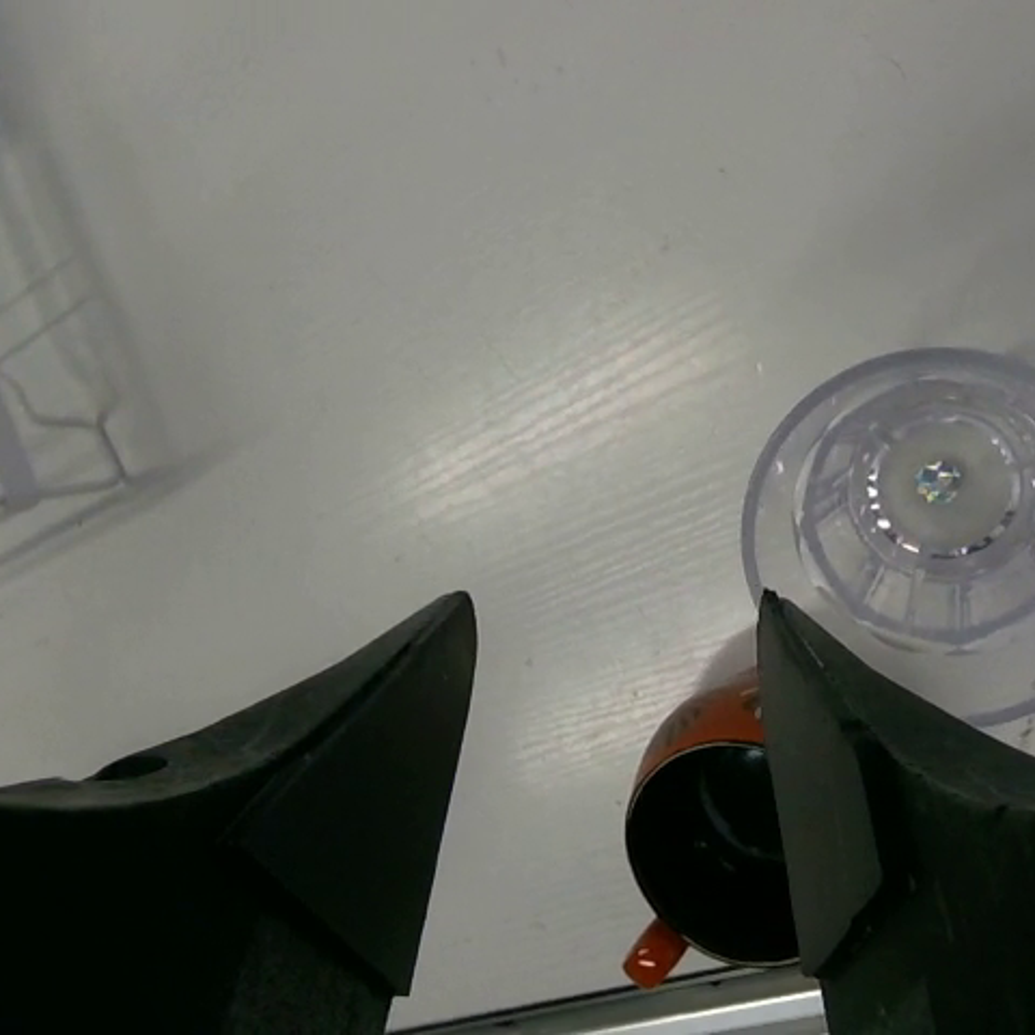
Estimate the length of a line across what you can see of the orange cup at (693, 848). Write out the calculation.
True size ~ 7.3 cm
Opposite edges: (673, 711), (710, 956)
Size in pixels = sqrt((710 - 673)**2 + (956 - 711)**2) = 248 px
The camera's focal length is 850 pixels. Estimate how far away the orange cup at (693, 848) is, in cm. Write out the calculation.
Distance = focal length * true size / size in pixels = 850 * 7.3 / 248 = 25.0 cm
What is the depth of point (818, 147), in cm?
25.8
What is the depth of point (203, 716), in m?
0.40
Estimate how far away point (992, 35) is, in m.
0.24
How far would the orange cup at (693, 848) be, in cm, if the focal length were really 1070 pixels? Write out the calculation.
Distance = focal length * true size / size in pixels = 1070 * 7.3 / 248 = 31.5 cm
